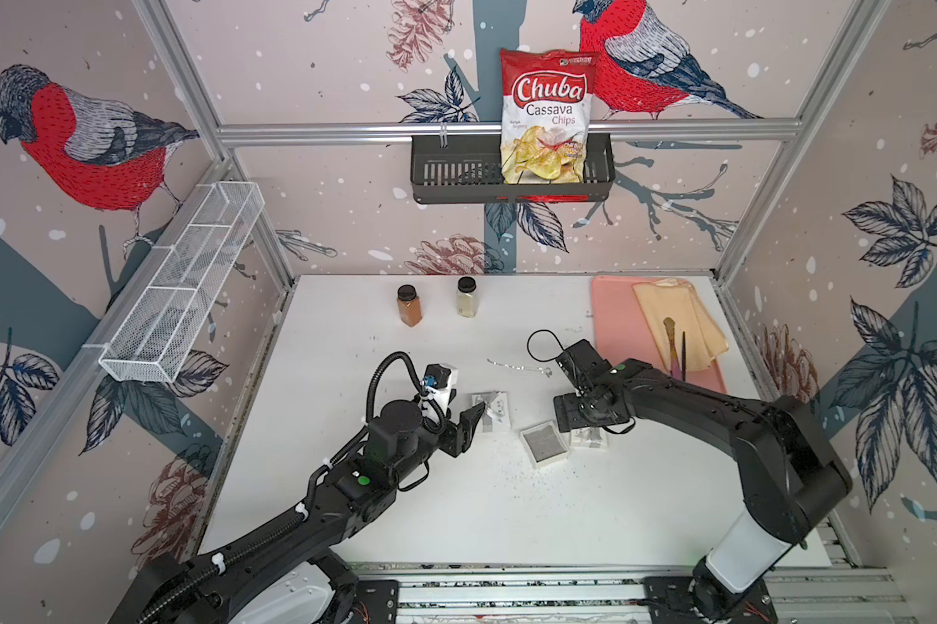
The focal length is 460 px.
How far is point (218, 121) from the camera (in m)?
0.924
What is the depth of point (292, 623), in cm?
58.8
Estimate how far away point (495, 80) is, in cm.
88.6
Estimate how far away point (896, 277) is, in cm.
73.2
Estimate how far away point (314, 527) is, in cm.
52.8
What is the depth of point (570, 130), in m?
0.865
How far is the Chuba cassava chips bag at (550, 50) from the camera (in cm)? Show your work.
Actual span ≈ 18.4 cm
Edge pixels: (500, 48), (599, 53)
Apparent span = √((599 - 500)² + (53 - 48)²) = 99 px
Depth = focal length · actual span / apparent span = 460 · 18.4 / 99 = 85.5 cm
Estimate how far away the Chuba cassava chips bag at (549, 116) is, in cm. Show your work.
Actual span ≈ 24.0 cm
Edge pixels: (549, 50), (549, 183)
Apparent span = 183 - 50 = 133 px
Depth = focal length · actual span / apparent span = 460 · 24.0 / 133 = 83.0 cm
